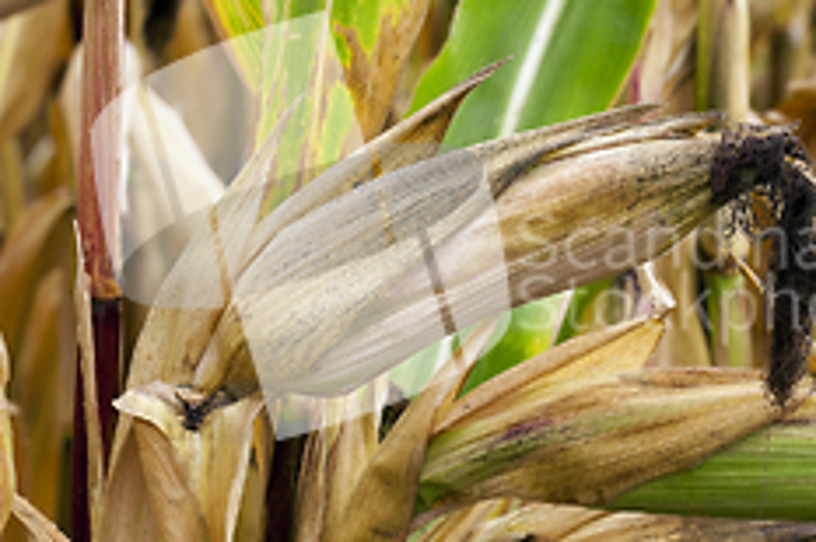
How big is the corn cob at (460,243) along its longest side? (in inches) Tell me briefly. I'd put the corn cob at (460,243) at 9.2 inches.
